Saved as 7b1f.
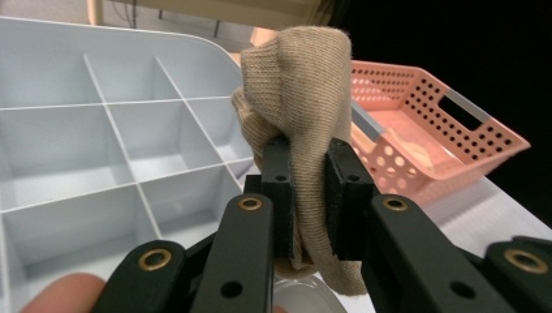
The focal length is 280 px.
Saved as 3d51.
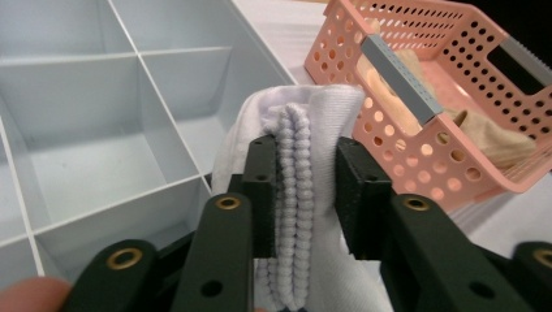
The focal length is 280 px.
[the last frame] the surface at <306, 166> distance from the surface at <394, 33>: 31.1 cm
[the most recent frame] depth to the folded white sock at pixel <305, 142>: 10.0 cm
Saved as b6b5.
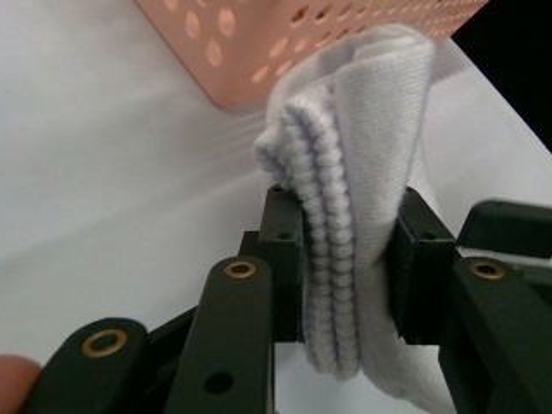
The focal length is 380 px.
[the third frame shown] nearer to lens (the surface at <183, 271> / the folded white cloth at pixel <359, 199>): The folded white cloth at pixel <359, 199>
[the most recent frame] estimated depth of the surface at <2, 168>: 11.8 cm
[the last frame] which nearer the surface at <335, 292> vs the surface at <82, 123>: The surface at <335, 292>
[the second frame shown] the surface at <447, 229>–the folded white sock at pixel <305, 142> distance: 5.2 cm
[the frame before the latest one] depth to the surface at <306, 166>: 9.9 cm
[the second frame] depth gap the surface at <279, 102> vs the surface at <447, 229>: 5.9 cm
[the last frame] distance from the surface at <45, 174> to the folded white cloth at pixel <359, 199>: 9.9 cm
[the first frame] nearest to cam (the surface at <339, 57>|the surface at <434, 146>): The surface at <339, 57>
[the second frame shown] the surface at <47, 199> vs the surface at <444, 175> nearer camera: The surface at <47, 199>
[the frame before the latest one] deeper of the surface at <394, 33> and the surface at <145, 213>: The surface at <394, 33>
